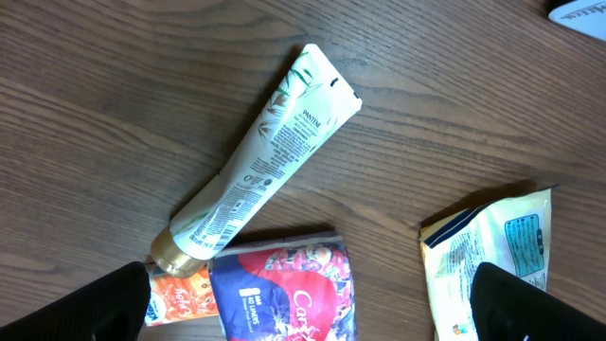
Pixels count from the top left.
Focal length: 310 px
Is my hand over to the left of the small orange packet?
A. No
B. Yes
A
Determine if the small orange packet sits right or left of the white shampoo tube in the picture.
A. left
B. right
A
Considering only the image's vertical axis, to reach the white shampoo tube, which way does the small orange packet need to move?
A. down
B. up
B
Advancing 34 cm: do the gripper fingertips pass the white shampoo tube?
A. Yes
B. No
A
